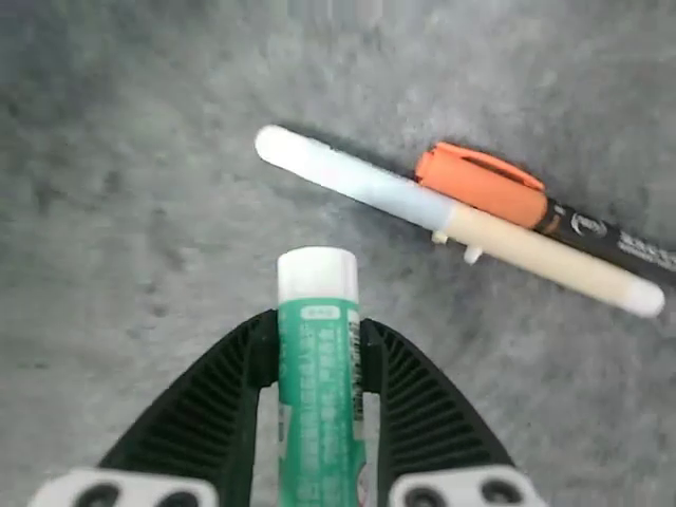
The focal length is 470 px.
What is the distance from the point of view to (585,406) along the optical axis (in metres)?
0.175

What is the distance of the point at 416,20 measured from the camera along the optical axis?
0.147m

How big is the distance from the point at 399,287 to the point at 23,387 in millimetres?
137

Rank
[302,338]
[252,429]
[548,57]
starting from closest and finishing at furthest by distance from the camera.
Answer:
1. [252,429]
2. [302,338]
3. [548,57]

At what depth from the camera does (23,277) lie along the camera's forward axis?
160 mm

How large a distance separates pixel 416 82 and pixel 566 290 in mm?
88

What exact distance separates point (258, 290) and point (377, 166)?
0.058 meters

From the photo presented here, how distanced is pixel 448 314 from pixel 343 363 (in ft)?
0.198

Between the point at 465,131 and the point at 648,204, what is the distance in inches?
2.63

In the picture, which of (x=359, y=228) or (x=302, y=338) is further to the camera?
(x=359, y=228)

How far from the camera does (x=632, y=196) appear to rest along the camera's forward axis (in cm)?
15.9

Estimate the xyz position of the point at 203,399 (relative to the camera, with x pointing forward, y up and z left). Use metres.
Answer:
(0.095, -0.029, 0.029)

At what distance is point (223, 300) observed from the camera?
0.536ft

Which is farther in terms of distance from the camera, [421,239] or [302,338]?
[421,239]

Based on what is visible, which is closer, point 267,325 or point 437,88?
point 267,325

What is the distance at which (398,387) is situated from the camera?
10.4 cm

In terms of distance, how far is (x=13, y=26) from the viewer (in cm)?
14.5

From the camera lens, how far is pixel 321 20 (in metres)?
0.147

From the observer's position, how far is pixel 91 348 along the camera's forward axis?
0.165 metres

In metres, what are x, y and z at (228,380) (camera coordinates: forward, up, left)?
(0.102, -0.027, 0.026)

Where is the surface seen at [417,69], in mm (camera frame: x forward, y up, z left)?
(150, 58, -22)

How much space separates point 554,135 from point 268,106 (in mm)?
92

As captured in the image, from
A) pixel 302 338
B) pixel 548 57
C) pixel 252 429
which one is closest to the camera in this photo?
pixel 252 429
